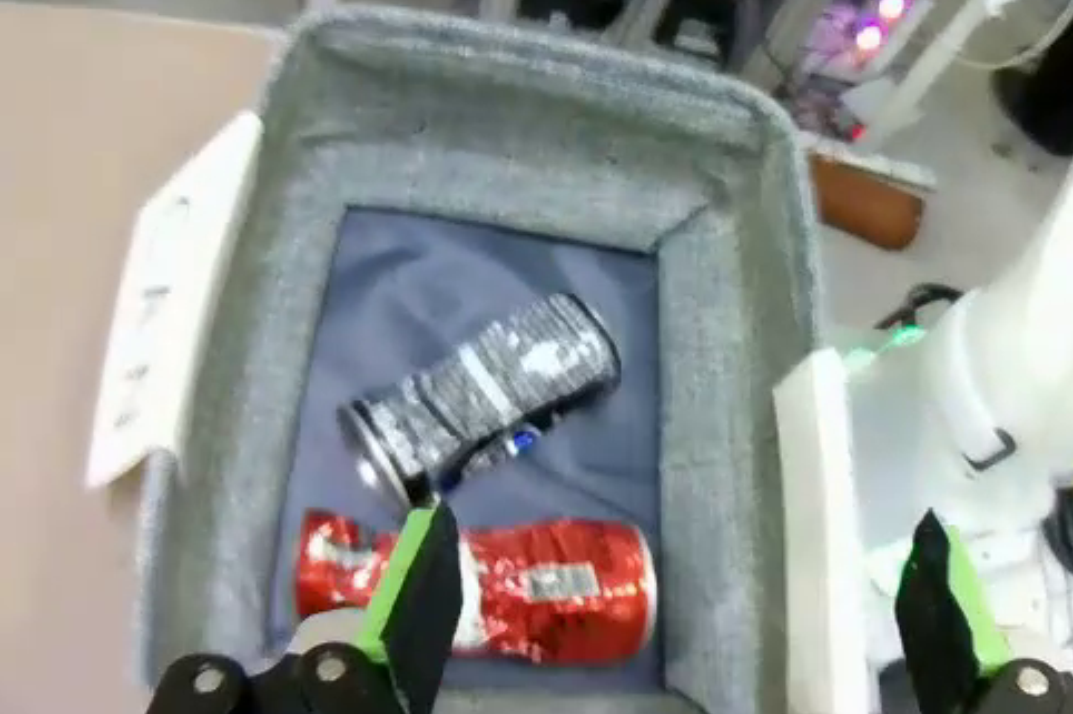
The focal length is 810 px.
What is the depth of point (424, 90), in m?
0.336
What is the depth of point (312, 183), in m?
0.348
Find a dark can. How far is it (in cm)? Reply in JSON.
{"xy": [470, 412], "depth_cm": 32.3}
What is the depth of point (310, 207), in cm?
34.7
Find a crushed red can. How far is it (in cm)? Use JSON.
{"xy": [559, 590], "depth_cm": 27.9}
